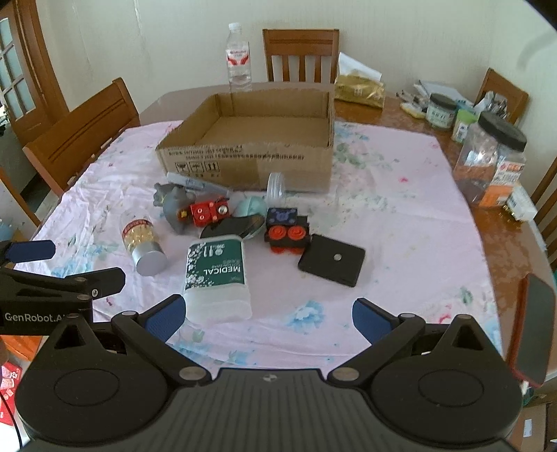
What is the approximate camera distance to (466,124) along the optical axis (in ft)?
1.353

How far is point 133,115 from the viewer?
681 millimetres

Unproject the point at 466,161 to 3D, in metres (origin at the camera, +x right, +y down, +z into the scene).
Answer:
(0.351, -0.137, 0.350)

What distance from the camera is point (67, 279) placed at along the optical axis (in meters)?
0.113

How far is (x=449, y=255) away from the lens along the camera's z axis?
27.9 cm

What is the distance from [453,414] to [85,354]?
0.091 metres

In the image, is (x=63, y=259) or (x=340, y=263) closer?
(x=340, y=263)

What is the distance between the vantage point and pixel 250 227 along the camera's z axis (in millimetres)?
280

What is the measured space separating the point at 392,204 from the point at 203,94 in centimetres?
66.3

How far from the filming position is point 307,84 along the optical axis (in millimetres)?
695

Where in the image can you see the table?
(501, 226)

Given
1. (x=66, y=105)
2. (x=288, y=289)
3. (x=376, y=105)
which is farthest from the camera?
(x=66, y=105)

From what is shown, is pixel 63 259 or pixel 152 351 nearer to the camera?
pixel 152 351

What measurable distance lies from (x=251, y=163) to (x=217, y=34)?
4.263 feet

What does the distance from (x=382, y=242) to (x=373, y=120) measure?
0.364 m

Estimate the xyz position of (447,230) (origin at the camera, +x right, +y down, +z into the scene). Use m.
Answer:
(0.251, -0.011, 0.303)

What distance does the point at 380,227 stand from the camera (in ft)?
1.039

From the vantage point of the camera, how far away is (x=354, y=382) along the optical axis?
0.053 m
